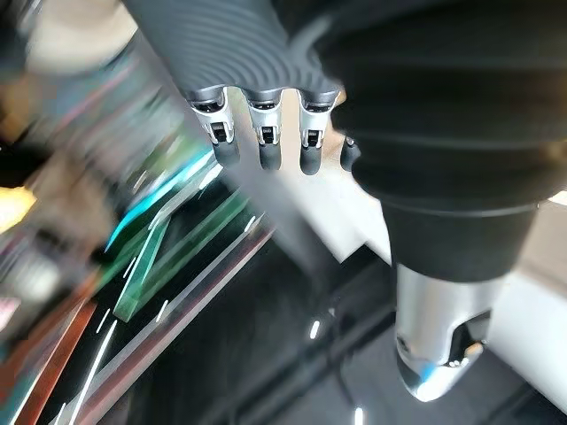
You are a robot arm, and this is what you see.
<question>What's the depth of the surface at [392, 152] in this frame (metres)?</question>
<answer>~0.064 m</answer>
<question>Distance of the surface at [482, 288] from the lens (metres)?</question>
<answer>~0.073 m</answer>
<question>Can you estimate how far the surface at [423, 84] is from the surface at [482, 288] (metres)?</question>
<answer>~0.054 m</answer>
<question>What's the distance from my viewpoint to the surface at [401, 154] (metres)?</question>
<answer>~0.062 m</answer>
